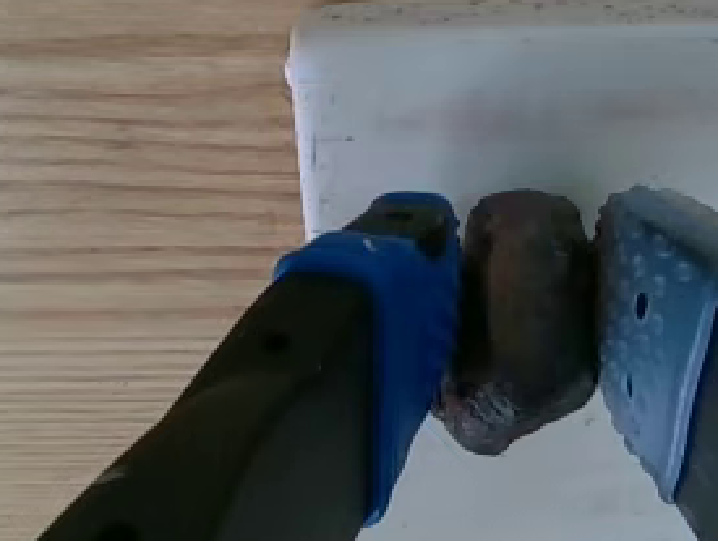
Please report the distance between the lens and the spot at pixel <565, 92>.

11.2 centimeters

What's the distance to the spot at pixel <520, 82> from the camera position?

11.2 centimeters

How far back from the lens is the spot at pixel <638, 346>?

12.4 centimeters

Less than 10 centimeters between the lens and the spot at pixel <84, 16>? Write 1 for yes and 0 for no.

0

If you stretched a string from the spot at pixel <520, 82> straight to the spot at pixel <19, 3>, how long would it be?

6.0 centimeters

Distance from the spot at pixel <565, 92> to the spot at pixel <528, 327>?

3.3 centimeters

